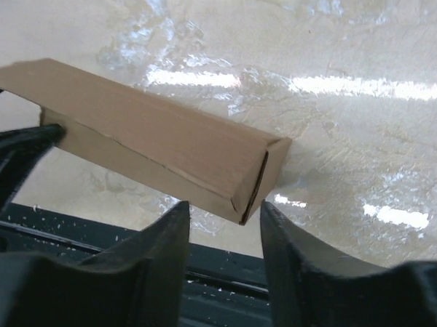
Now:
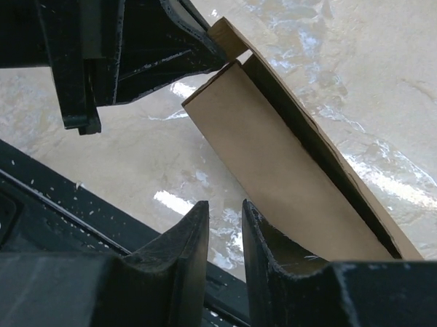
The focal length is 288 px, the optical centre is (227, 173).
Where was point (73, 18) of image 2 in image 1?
moved
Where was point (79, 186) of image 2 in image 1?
[35, 208]
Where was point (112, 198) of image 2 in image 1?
[62, 208]
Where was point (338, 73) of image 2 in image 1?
[189, 19]
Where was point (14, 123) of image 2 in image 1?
out of view
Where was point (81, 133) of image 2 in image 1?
moved
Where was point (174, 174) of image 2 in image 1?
[97, 169]
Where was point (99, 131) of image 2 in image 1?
moved
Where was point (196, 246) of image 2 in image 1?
on the gripper
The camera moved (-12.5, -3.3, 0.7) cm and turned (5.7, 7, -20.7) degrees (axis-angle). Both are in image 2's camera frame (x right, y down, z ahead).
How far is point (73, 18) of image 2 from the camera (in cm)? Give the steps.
In image 1: it moved, so can't triangulate
Depth by eye: about 8.6 cm
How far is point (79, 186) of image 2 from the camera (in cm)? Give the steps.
In image 1: (35, 208)
Lens distortion: small
Without the rotation = (35, 208) rotated by (-5.7, -7, 20.7) degrees = (-27, 157)
Parallax in x = -27 - 79 = -106 px
Pixels from centre = -27 - 227 = -254 px
Depth = (focal length * move right - pixels from centre * move ahead) / parallax = (288 * (-12.5) - (-254) * 0.7) / (-106) = (-3600 - (-177.8)) / (-106) = -3422.2 / (-106) = 32.3 cm
